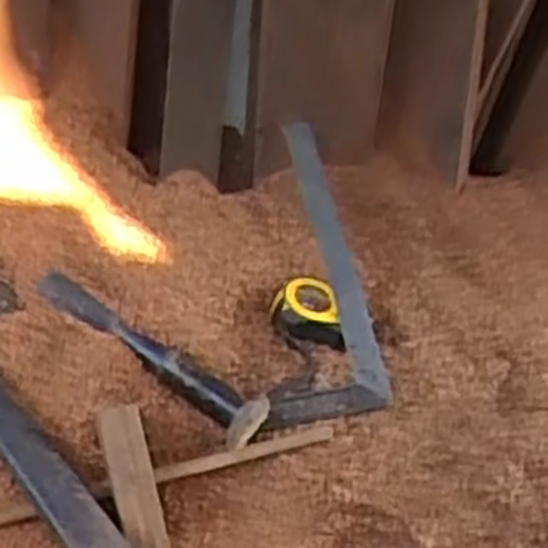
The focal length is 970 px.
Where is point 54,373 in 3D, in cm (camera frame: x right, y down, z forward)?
(-19.3, 8.7, 83.3)

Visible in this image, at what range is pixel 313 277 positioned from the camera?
3.179ft

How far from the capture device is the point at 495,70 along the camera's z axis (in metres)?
1.205

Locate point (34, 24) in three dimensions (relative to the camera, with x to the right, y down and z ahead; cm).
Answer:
(-23.1, -24.0, 93.9)

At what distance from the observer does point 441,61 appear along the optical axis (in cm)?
113.4

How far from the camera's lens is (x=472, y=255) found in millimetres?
1091

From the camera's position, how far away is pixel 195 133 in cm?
116.6

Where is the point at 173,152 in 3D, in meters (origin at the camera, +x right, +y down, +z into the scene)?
(-0.122, -0.145, 1.175)

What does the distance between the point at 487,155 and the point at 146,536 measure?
2.271ft

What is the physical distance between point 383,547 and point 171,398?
22.6 cm

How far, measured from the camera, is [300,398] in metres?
0.882

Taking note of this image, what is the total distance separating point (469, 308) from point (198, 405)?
318 millimetres

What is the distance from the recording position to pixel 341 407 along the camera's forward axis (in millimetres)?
885

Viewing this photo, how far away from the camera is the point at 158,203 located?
1005 millimetres

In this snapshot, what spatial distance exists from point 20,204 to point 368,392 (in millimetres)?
382

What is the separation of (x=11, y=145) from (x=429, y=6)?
474 millimetres

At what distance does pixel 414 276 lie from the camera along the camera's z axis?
1.038 metres
